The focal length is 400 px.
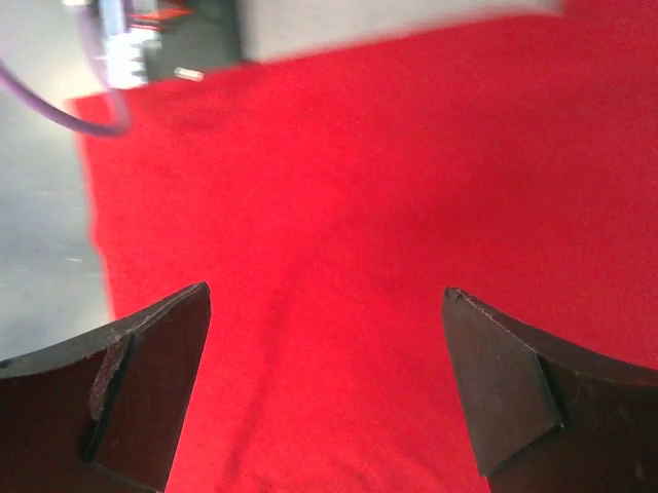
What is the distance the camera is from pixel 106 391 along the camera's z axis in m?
0.082

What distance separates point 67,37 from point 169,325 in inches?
14.09

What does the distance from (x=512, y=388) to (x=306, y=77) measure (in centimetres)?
25.4

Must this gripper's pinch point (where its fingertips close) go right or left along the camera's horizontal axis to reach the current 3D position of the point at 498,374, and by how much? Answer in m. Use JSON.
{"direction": "right", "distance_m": 0.044}

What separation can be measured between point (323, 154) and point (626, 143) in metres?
0.188

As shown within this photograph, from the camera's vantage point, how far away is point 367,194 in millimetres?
287

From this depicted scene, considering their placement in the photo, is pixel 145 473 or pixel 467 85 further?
pixel 467 85

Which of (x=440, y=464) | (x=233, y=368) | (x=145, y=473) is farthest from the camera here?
(x=233, y=368)

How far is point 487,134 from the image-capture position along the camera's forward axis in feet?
0.841

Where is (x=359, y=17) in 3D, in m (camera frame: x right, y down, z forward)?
(0.019, -0.155, 0.271)

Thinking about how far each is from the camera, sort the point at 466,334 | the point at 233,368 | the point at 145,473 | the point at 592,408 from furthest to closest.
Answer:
the point at 233,368, the point at 466,334, the point at 145,473, the point at 592,408

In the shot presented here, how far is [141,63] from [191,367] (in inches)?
11.37

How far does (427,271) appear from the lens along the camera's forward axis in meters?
0.283

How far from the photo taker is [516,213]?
0.849 feet

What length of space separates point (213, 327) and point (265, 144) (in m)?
0.161

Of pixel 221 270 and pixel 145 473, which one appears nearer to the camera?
pixel 145 473

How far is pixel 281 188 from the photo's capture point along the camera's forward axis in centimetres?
30.6

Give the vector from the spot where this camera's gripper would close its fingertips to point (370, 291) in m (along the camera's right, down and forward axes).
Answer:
(0.032, 0.015, 0.149)

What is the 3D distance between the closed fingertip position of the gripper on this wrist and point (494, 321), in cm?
6.5

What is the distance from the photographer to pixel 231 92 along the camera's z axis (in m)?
0.305

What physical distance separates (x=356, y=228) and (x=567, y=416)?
9.01 inches

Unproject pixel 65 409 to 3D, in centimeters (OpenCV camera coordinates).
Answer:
(-4.6, 2.8, 6.9)

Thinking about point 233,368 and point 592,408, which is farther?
point 233,368

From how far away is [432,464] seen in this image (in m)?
0.306

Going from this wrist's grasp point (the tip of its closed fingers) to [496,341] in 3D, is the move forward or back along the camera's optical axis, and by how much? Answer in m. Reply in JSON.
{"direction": "back", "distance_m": 0.050}

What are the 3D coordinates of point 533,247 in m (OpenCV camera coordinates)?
(0.131, 0.001, 0.259)

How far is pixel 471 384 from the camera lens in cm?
11.7
